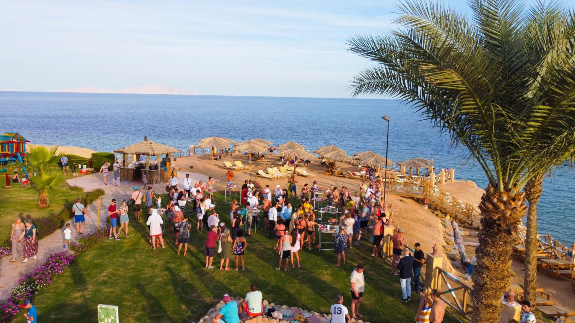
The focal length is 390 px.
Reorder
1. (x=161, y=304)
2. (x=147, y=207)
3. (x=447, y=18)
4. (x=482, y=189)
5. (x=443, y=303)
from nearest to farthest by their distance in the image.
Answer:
(x=447, y=18), (x=443, y=303), (x=161, y=304), (x=147, y=207), (x=482, y=189)

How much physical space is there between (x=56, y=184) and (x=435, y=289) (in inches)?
679

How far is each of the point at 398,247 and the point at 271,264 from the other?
3.96 metres

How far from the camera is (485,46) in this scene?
7.10m

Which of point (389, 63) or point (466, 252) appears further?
point (466, 252)

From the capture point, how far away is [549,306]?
12289 mm

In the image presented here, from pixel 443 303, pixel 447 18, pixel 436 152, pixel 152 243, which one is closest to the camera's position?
pixel 447 18

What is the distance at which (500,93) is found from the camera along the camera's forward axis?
6.44 m

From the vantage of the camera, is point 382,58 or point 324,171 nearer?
point 382,58

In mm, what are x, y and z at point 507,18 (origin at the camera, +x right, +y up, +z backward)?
(3871, 2520, -6820)

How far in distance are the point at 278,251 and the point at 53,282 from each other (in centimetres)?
673

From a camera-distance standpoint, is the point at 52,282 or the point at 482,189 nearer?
the point at 52,282

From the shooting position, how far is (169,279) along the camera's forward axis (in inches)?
442

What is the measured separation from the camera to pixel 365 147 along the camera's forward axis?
2805 inches

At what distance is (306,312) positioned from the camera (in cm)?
950

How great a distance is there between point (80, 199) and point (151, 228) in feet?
11.6

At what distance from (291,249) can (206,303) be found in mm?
3087

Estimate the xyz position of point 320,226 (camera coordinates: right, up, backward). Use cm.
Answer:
(113, -223, -1314)

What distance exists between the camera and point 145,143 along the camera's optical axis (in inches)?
856

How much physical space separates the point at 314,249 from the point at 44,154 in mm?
13694

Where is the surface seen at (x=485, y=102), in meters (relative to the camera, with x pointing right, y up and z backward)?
(3.17, 0.94, -6.19)

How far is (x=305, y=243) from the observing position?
557 inches

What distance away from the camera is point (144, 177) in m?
21.5
